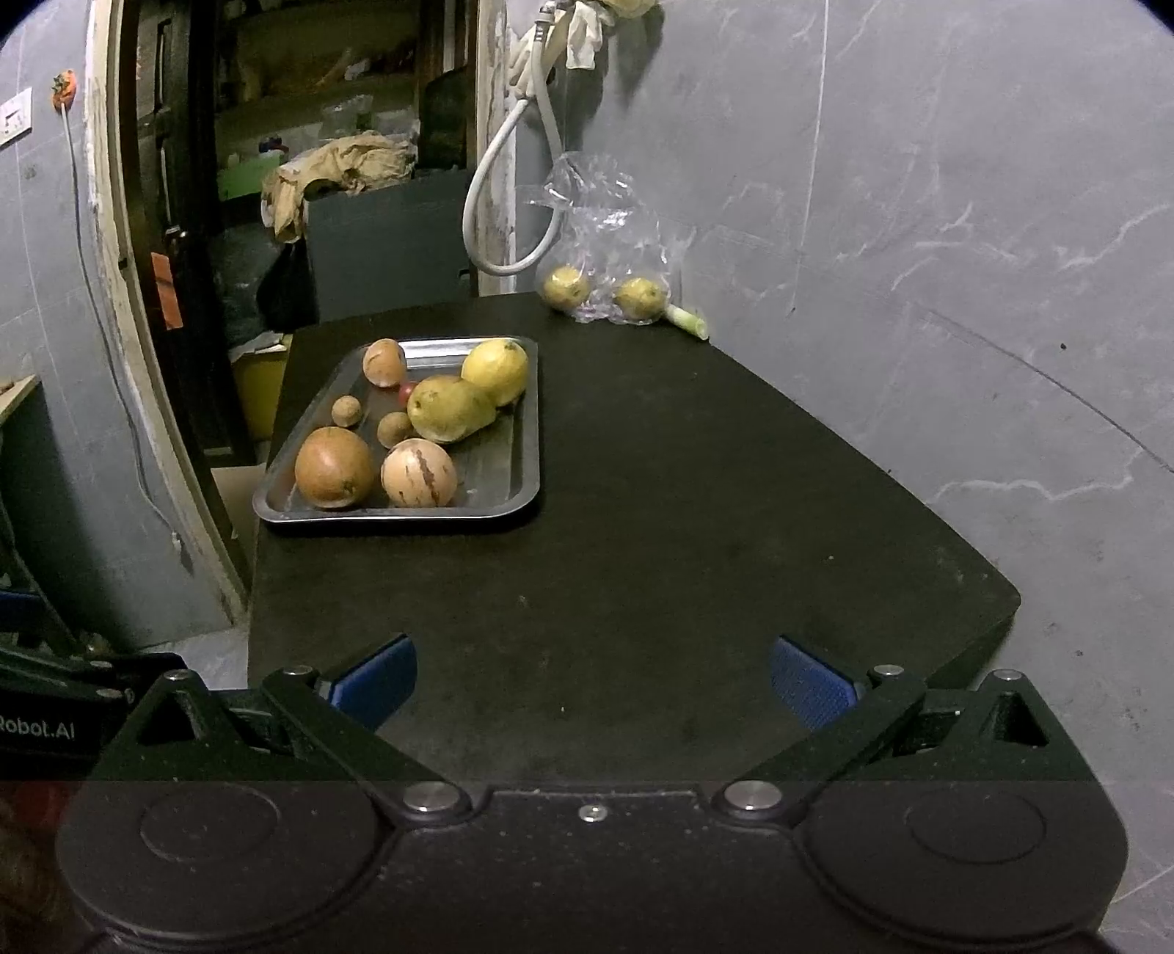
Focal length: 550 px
Input: Where should a robot be, left or right of the brown round fruit seen at (334,468), to push it away from the side edge of the picture it's nearest?
Output: left
Input: Suppose a robot must pull the brown round fruit seen at (334,468), not push it, so it lines up with the image centre. Which side of the brown round fruit seen at (334,468) should the gripper hold, right or left?
Output: right
